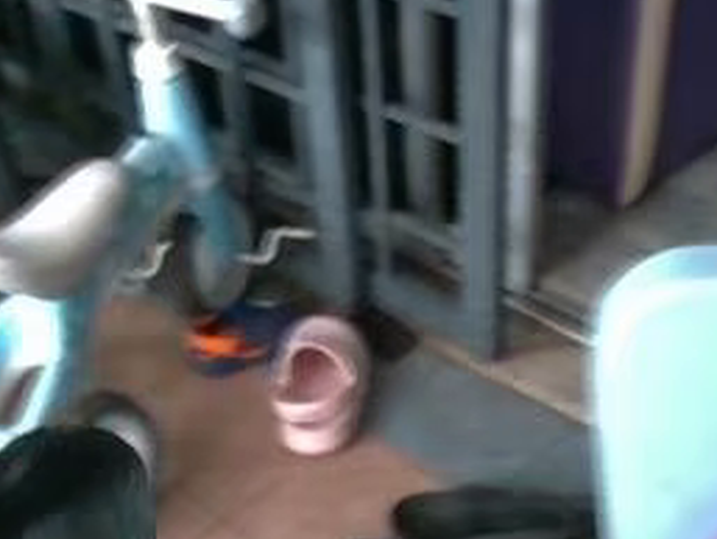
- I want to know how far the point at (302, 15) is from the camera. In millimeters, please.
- It's 1213 millimeters away.
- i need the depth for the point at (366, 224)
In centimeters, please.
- I'd say 132.8 centimeters.
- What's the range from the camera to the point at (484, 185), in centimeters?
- 117.2 centimeters from the camera.
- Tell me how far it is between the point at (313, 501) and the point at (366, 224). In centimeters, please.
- That's roughly 34.4 centimeters.
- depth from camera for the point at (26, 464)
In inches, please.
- Estimated at 3.3 inches.
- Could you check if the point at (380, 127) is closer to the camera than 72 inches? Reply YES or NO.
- YES
